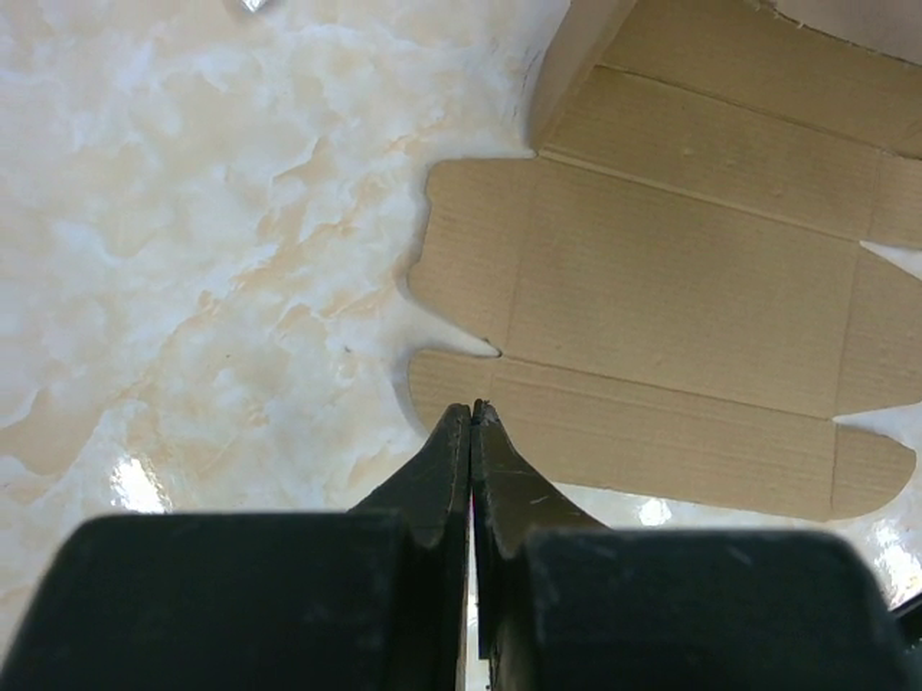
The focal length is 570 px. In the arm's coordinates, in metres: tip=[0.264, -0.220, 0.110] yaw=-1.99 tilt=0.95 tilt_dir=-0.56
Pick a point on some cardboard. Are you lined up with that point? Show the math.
Cardboard: at (673, 287)
Where the gripper would land, going straight down: (433, 405)
Error right in the picture ≈ 0.112 m
Error up in the picture ≈ 0.054 m
Picture right, in the arm's axes = (cos(yaw), sin(yaw)) = (cos(-1.99), sin(-1.99)) = (-0.407, -0.913)
Picture up, in the arm's axes = (-sin(yaw), cos(yaw)) = (0.913, -0.407)
Move = error right × picture right + error up × picture up = 0.112 × (-0.407, -0.913) + 0.054 × (0.913, -0.407) = (0.004, -0.124) m
Target = tip + move = (0.264, -0.220) + (0.004, -0.124) = (0.268, -0.344) m
Distance to move = √(0.004² + (-0.124)²) = 0.124 m
Lined up (within 0.02 m)? 0.124 ≥ 0.02, so no
